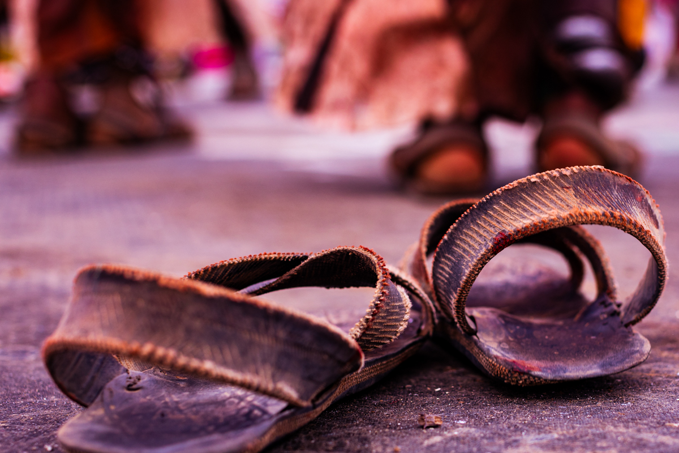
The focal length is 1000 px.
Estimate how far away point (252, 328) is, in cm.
38.8
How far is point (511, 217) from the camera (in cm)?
42.7
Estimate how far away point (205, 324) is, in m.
0.39
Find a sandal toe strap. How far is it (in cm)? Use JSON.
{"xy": [546, 215], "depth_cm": 42.3}
